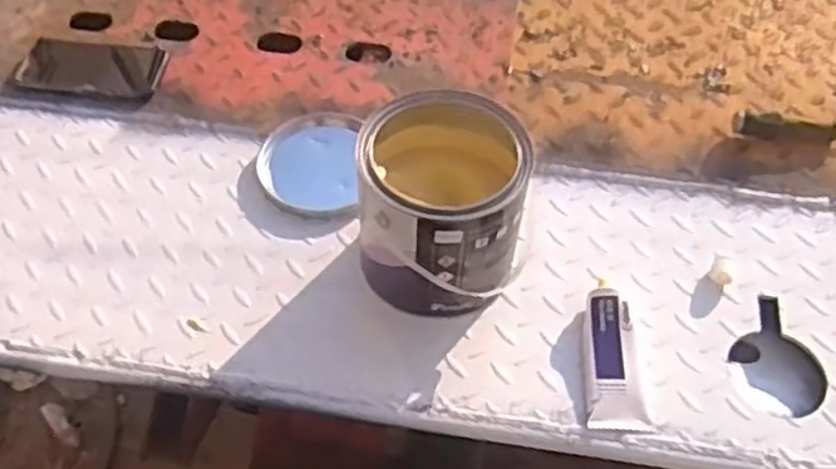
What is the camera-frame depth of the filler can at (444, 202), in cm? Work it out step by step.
Edge pixels: (444, 89), (444, 316)
Real span across the view ≈ 20.9 cm
Span in the image = 316 - 89 = 227 px
Focal length ≈ 830 px
Depth = focal length · real span / span in the image = 830 · 20.9 / 227 = 76.4 cm
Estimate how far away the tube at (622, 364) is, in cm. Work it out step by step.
Edge pixels: (603, 279), (612, 430)
Real span across the view ≈ 13.6 cm
Span in the image = √((612 - 603)² + (430 - 279)²) = 151 px
Depth = focal length · real span / span in the image = 830 · 13.6 / 151 = 74.8 cm
